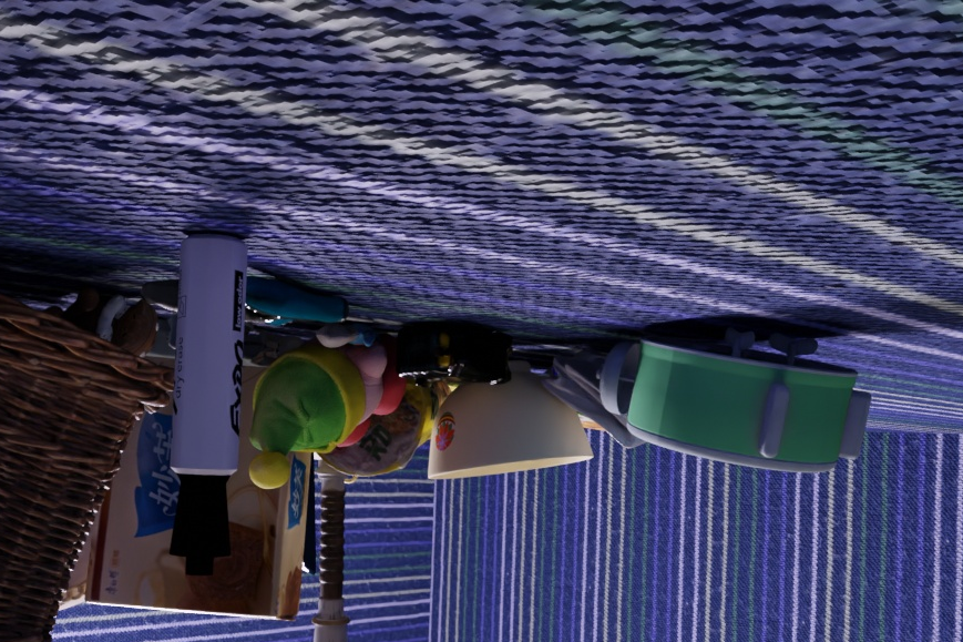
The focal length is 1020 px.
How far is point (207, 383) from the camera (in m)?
0.368
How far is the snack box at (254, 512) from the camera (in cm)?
77.6
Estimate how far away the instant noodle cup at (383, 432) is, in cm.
77.5
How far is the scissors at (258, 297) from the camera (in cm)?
50.2
